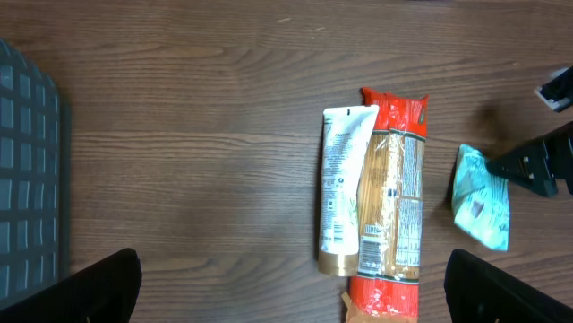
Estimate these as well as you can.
Q1. What is the current distance between the fingertips and the tube at (349, 121)? Answer in centimetres. Tell me briefly.
A1. Distance from the fingertips to the tube at (349, 121): 30.1 centimeters.

